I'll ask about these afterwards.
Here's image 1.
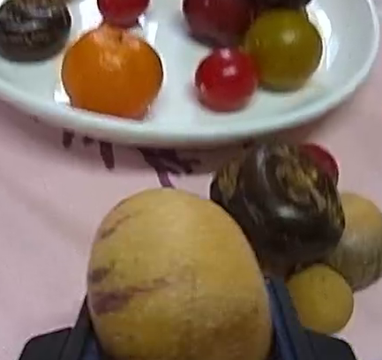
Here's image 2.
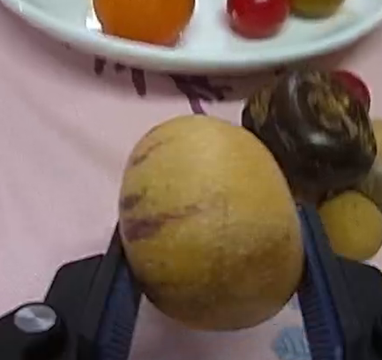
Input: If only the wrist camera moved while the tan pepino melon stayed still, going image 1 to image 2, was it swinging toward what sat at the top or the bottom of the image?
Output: the bottom
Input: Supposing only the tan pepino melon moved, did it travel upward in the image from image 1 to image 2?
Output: yes
